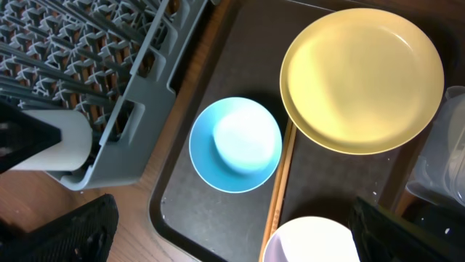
Relative to the light blue bowl at <235, 163>, which way is the yellow plate at <362, 80> in the photo: right or left?
=> Right.
Check this for me: is the light blue bowl at <235, 163> narrower than 7 centimeters?
=> No.
Which vertical direction in the frame gets the yellow plate at <362, 80> over to the light blue bowl at <235, 163>?
=> Down.
